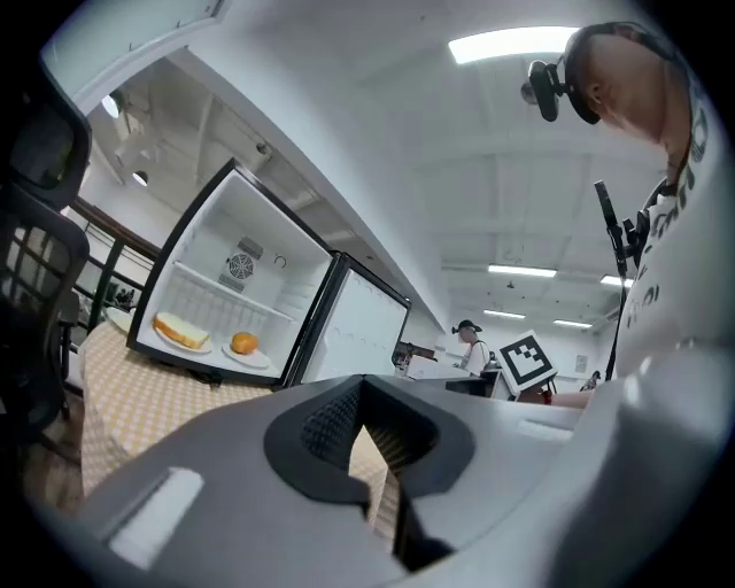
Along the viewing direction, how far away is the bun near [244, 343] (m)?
0.43
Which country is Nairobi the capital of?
Kenya
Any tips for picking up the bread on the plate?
Grip it lightly so it doesn't squash.
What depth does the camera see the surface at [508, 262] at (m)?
3.44
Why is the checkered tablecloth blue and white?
It's yellow and white, not blue.
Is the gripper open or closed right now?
The gripper is open, with a gap between its jaws.
